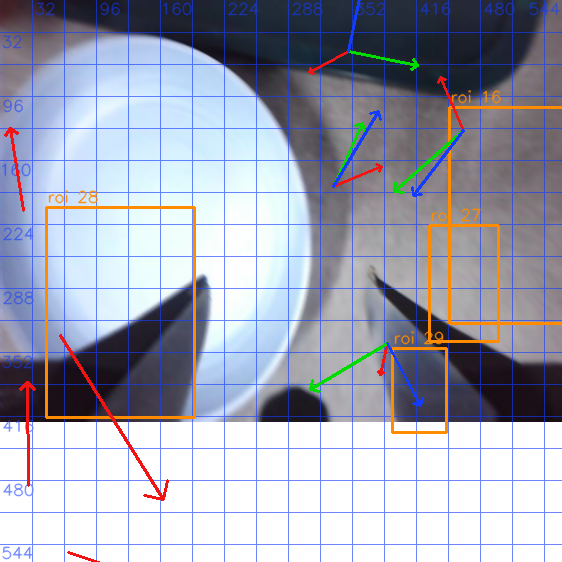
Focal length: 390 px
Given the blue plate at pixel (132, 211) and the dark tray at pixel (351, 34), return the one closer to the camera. The dark tray is closer to the camera.
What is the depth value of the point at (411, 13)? Somewhere near 17.2 cm.
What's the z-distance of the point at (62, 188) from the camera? Roughly 23.8 cm.
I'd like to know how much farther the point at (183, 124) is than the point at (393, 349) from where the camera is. By about 10.3 cm.
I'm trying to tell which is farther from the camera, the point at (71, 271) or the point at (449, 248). The point at (71, 271) is the more distant one.
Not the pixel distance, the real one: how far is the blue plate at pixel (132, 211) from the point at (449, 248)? I get 16.9 cm.
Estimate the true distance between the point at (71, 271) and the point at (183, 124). It's about 11.8 cm.
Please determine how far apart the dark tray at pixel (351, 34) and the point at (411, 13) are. That's roughly 2.6 cm.
